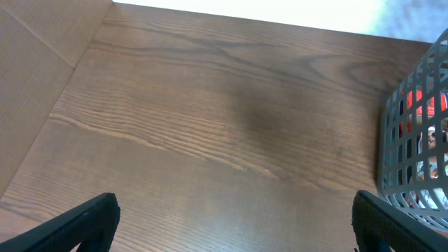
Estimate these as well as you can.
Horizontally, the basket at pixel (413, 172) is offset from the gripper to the right.
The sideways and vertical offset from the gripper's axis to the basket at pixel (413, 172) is 8.7 in right and 3.7 in down.
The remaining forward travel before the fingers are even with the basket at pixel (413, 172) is 5.7 in.
